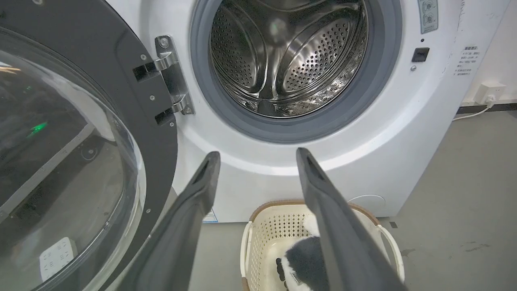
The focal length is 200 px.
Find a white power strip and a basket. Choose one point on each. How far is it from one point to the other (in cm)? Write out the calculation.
White power strip: at (59, 254), depth ~ 26.1 cm
Basket: at (273, 229), depth ~ 54.7 cm
Offset in the image plane ~ 33.5 cm
Depth offset = 54.7 - 26.1 = 28.6 cm
Straight-line distance = sqrt(offset in the image plane**2 + depth offset**2) = sqrt(33.5**2 + 28.6**2) = 44.0 cm
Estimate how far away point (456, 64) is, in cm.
29.6
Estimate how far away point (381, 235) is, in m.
0.44
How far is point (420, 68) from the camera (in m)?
0.32
